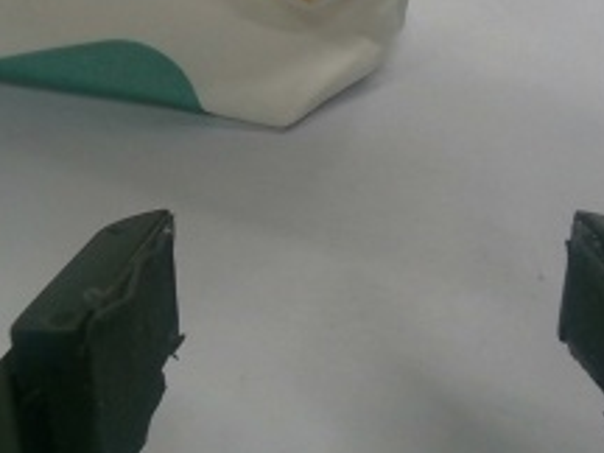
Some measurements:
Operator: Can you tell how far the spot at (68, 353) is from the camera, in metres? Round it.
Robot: 0.07
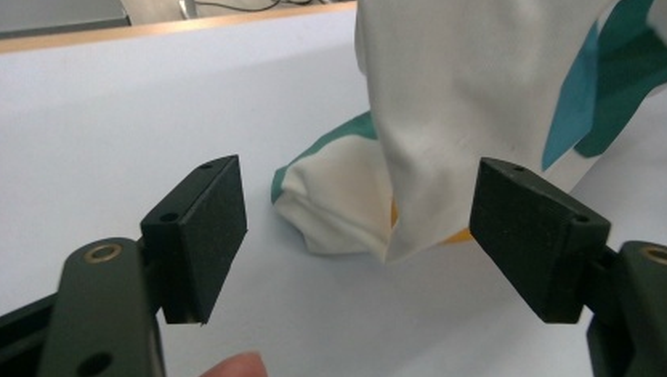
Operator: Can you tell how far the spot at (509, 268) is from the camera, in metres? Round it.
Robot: 0.09
